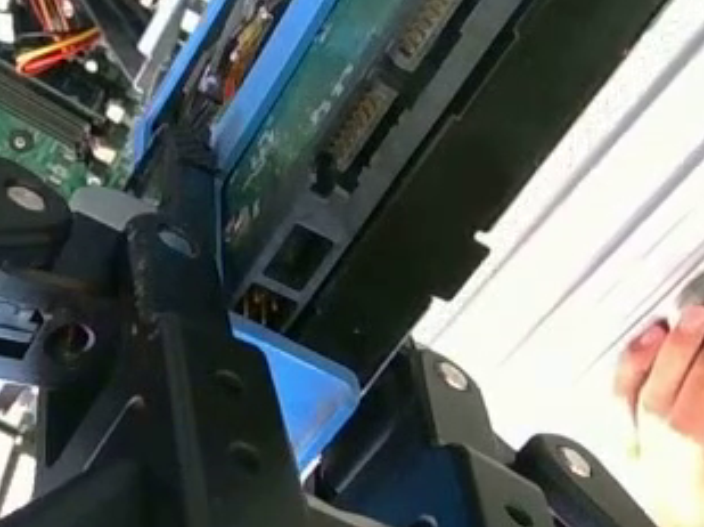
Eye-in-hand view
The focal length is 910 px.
> In this picture, how far from the camera is the disk at (399, 17)? (in inches) A rough figure will do. Say it as you would aloud.
four inches
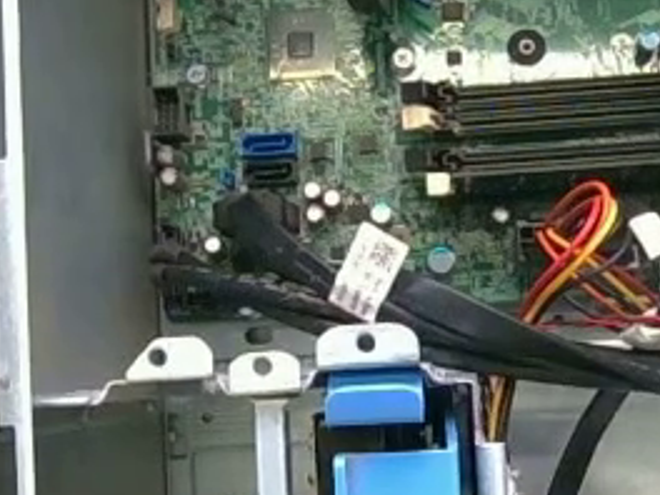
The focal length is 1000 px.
> In this picture, how far from the camera is the spot at pixel (136, 461)? (in inches) A rough figure will do. Say it as you would aloud.
twelve inches
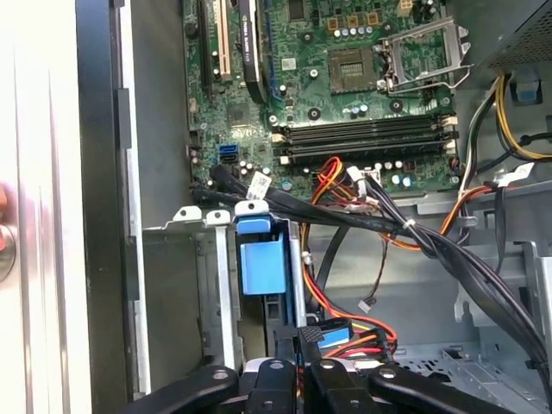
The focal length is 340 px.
> In this picture, how far from the camera is the spot at pixel (477, 81)? (in inches) A rough figure will do. Say it as you would aloud.
twelve inches
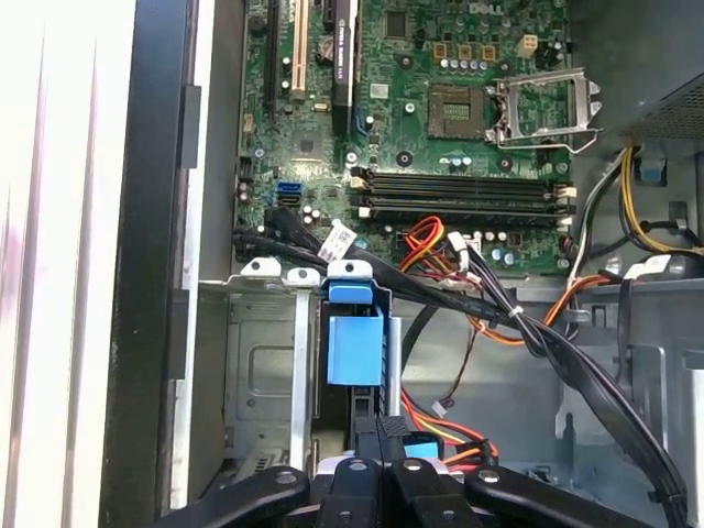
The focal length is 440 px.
> In this picture, how far from the camera is the spot at pixel (145, 334)? (in inches) A rough figure will do. Say it as you would aloud.
six inches
